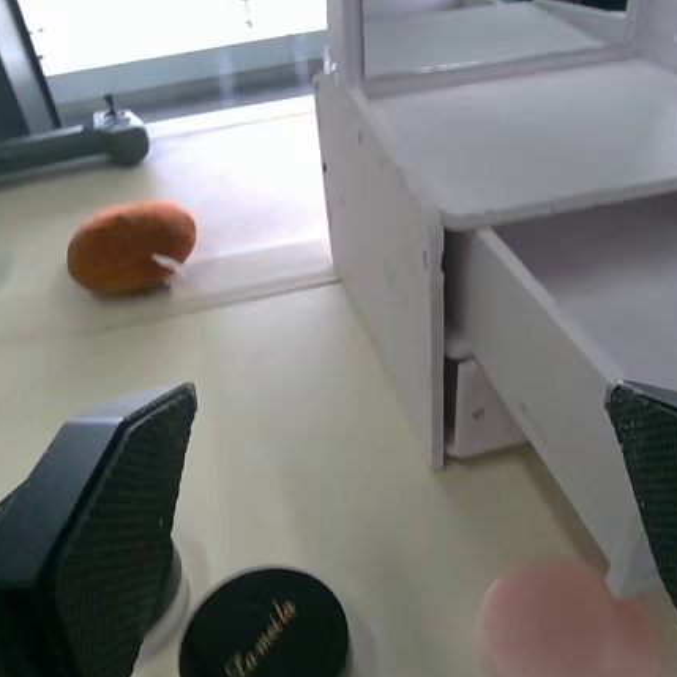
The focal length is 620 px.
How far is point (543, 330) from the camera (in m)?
0.172
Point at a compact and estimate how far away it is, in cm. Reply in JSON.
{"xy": [267, 650], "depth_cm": 18.9}
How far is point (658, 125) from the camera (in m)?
0.241
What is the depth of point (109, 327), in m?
0.382
